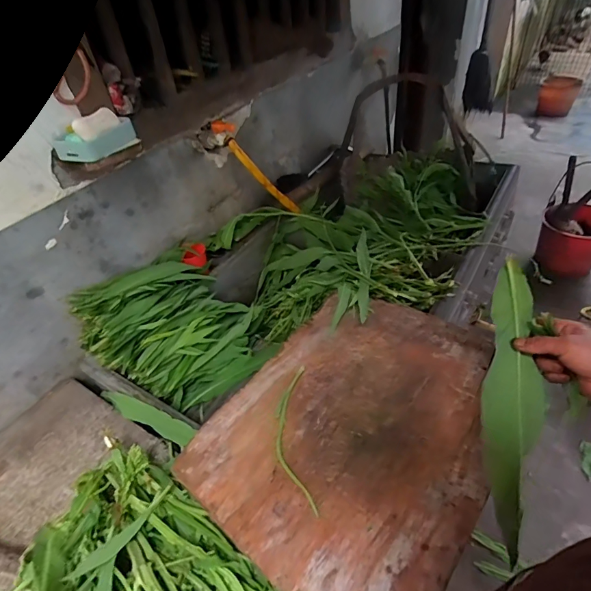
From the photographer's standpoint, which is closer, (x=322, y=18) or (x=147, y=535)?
(x=147, y=535)

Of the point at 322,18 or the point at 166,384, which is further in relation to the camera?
the point at 322,18

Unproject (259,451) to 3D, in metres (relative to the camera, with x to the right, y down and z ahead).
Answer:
(-0.052, 0.227, 0.570)

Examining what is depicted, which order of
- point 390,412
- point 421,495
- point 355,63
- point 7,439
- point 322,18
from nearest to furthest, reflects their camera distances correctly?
point 421,495 < point 390,412 < point 7,439 < point 322,18 < point 355,63

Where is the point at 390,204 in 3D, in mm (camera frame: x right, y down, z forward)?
(290, -279, 1199)

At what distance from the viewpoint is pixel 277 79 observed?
1032 millimetres

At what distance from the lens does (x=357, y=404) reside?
0.61 m

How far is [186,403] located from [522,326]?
600mm

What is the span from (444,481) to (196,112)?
34.14 inches

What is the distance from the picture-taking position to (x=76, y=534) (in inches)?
20.03

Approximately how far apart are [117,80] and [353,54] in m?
0.83

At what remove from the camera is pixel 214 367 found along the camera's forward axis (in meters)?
0.81

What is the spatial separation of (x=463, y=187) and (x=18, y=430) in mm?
1217

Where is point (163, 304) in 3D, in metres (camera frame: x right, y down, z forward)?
(-0.263, 0.018, 0.782)

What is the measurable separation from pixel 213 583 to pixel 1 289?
0.55m

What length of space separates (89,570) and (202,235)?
2.343 ft

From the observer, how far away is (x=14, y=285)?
65.7 cm

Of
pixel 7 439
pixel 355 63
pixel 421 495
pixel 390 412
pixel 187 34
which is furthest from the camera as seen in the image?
pixel 355 63

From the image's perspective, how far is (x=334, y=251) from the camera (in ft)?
3.00

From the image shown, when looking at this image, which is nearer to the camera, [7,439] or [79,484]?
[79,484]

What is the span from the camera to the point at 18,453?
677 millimetres

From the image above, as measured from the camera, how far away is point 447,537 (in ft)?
1.50

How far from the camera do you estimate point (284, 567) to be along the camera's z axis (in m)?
0.46
